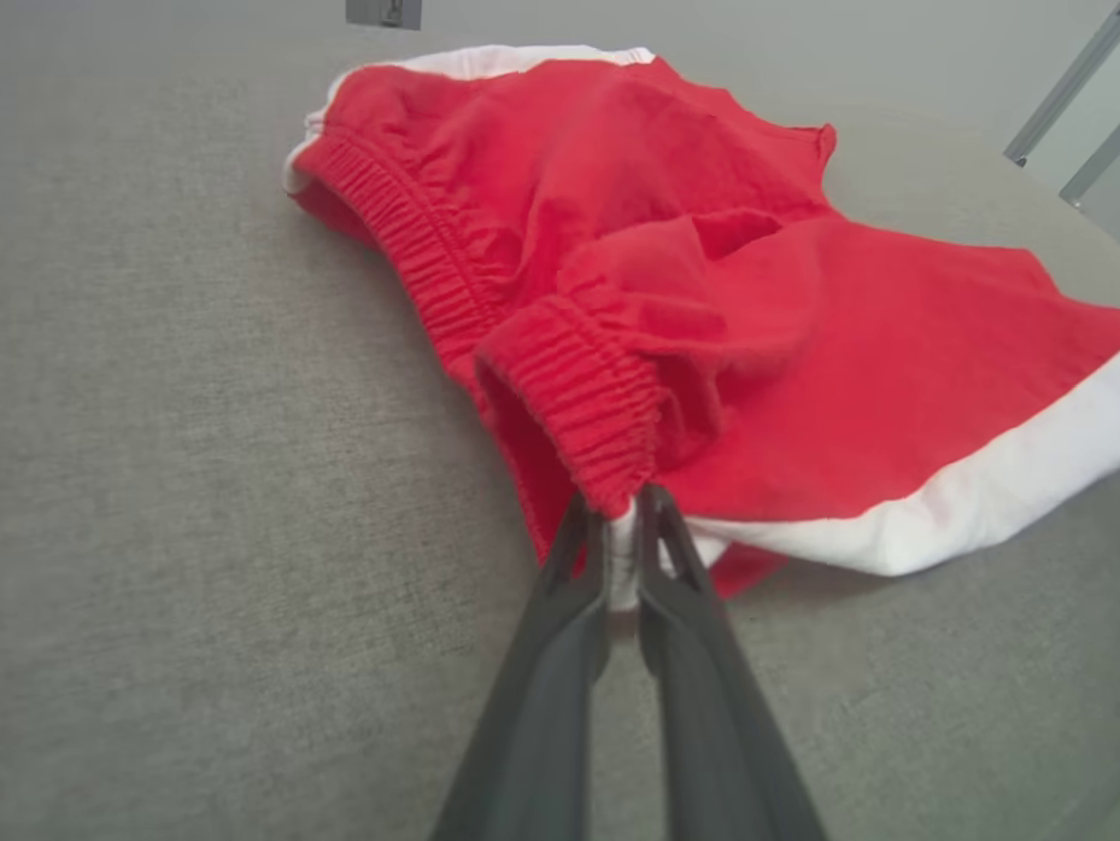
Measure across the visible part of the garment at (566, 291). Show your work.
Physical size ≈ 27.0 cm
Edge pixels: (286, 175), (1064, 499)
Size in pixels = sqrt((1064 - 286)^2 + (499 - 175)^2) = 843 px
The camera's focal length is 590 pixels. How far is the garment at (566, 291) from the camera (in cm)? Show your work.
Distance from the camera = focal length * physical size / size in pixels = 590 * 27.0 / 843 = 18.9 cm
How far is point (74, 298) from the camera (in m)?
0.151
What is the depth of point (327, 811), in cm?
11.7
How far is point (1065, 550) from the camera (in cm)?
23.5
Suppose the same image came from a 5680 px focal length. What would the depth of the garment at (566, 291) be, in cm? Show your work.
Distance from the camera = focal length * physical size / size in pixels = 5680 * 27.0 / 843 = 181.9 cm
